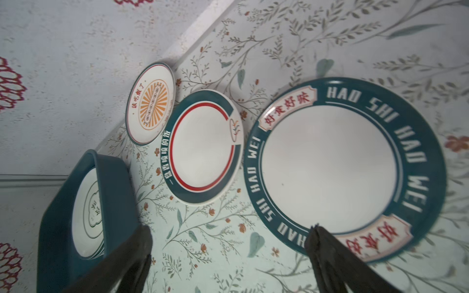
Horizontally, the lettered plate seen at x=202, y=141 is offset from the gripper to the left.
The forward offset of the lettered plate seen at x=202, y=141 from the gripper's fingertips along the approach axis is 19.3 cm.
